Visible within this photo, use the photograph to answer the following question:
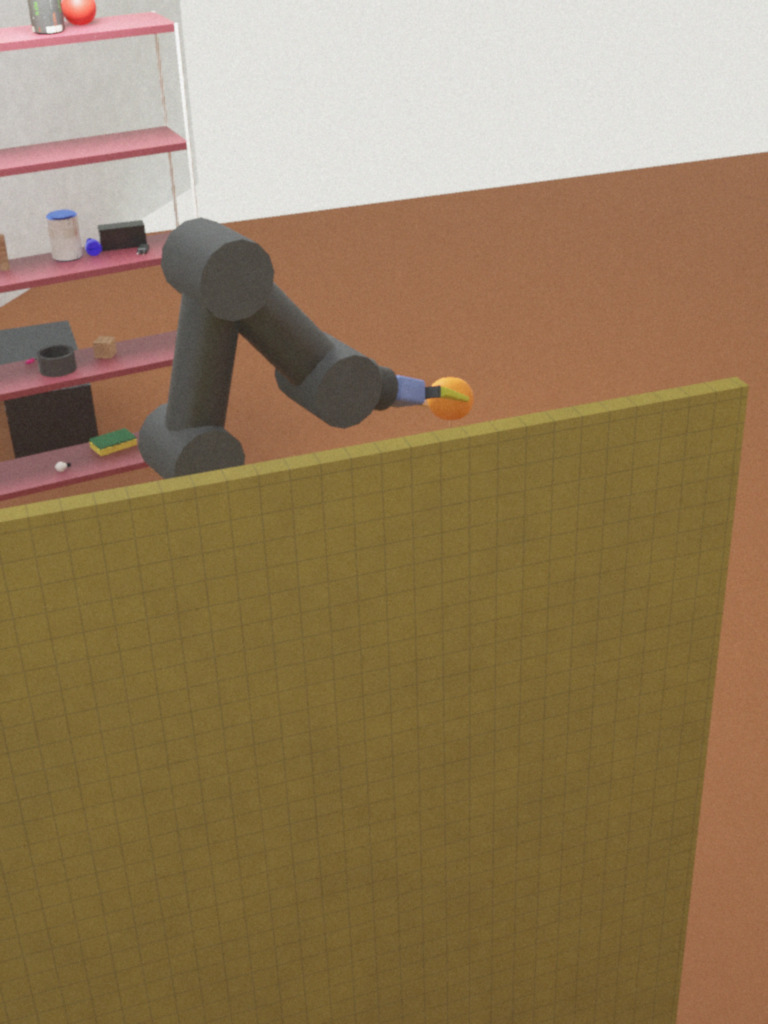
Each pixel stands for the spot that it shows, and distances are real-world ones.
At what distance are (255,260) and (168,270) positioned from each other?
12.5 cm

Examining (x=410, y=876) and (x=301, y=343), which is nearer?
(x=410, y=876)

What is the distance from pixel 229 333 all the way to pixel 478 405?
2.666 meters

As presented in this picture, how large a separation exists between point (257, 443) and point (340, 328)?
956 mm

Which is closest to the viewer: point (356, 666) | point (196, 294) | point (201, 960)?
point (356, 666)

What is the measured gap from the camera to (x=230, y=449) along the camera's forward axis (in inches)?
71.52

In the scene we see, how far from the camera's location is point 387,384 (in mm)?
1929

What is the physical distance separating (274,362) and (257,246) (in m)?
0.177

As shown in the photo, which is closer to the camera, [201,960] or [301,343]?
[201,960]

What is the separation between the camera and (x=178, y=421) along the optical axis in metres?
1.799

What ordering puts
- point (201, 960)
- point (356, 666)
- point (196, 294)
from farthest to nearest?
point (196, 294)
point (201, 960)
point (356, 666)

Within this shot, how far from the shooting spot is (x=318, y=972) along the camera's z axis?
1.317 meters

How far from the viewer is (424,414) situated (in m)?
4.331

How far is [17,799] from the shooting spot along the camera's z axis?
1104 millimetres

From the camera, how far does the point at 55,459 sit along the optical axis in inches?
138.48

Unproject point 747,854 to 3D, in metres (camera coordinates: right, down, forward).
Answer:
(0.706, 0.665, 2.597)

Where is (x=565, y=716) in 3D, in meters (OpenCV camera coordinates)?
(0.171, 0.193, 1.260)

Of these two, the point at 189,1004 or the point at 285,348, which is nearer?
the point at 189,1004

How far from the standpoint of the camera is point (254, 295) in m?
1.739

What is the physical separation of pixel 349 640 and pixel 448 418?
0.979m

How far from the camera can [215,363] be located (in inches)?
69.62

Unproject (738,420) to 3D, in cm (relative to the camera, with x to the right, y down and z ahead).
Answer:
(30.7, -7.9, 115.9)

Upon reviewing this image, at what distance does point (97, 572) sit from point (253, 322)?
800mm
